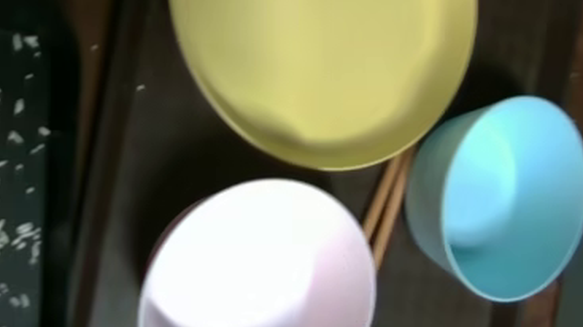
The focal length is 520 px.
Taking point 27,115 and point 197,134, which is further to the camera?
point 197,134

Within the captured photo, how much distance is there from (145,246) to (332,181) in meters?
0.11

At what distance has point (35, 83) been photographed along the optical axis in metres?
0.22

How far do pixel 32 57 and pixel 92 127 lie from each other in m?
0.04

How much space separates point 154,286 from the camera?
23.3 cm

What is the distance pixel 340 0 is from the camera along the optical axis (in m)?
0.29

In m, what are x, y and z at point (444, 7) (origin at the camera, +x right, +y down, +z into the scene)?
(0.089, -0.093, 0.317)

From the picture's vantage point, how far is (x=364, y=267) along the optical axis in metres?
0.26

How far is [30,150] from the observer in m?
0.23

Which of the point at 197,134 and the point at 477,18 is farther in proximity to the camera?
the point at 477,18

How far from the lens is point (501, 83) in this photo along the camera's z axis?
14.20 inches

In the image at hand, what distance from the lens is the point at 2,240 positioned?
0.22 m

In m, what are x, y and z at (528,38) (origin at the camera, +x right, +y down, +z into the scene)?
(0.161, -0.085, 0.370)

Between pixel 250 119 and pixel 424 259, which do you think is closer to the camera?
pixel 250 119

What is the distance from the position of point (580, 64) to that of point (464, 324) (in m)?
0.21

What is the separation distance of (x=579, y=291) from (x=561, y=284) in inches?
0.52

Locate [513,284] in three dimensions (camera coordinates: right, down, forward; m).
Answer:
(0.133, 0.073, 0.320)

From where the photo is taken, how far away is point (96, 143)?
0.781 feet

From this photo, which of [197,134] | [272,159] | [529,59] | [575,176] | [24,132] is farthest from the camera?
[529,59]

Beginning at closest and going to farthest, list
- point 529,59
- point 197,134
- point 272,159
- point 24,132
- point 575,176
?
1. point 24,132
2. point 197,134
3. point 272,159
4. point 575,176
5. point 529,59

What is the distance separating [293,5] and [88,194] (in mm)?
146

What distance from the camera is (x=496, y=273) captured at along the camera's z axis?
0.33 m

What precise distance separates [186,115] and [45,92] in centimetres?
6.8
